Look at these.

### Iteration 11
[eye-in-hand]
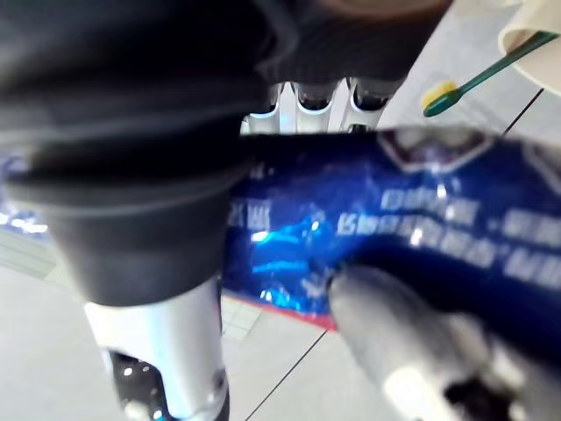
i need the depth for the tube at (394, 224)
Approximately 7.6cm.
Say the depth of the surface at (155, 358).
Depth: 7.0cm.

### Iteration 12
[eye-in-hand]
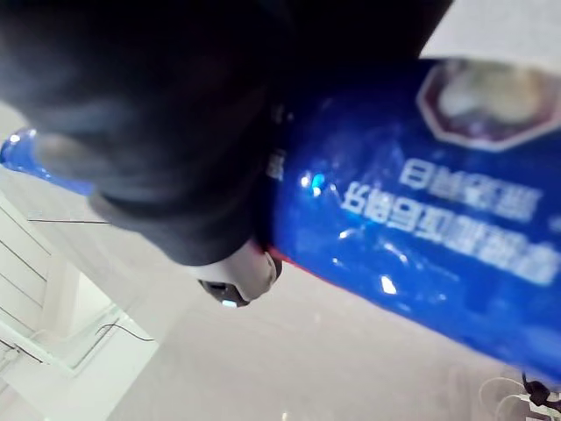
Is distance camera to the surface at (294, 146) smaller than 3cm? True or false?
false

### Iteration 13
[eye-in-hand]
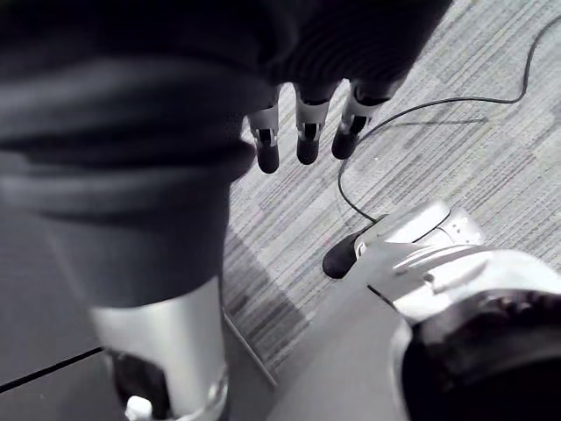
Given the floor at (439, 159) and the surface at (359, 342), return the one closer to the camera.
The surface at (359, 342), by the look of it.
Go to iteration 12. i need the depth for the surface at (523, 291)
5.1cm from the camera.
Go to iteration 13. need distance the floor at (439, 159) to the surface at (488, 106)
Straight line: 12.8cm.
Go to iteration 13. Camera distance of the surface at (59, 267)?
About 25.1cm from the camera.
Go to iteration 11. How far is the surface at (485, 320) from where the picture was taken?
The camera is 6.5cm from the surface at (485, 320).
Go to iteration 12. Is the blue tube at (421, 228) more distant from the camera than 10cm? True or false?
false
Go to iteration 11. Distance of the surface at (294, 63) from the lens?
I'd estimate 6.1cm.
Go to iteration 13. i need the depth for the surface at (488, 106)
About 51.1cm from the camera.
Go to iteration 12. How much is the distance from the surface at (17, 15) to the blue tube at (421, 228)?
Around 7.9cm.
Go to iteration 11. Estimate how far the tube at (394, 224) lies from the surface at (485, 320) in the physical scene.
I get 3.1cm.
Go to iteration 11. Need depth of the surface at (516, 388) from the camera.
5.7cm or so.
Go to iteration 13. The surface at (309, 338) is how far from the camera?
Estimated at 14.3cm.
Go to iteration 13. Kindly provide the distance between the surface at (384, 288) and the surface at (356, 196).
roughly 48.2cm
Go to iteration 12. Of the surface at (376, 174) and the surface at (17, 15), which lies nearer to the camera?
The closer one is the surface at (17, 15).
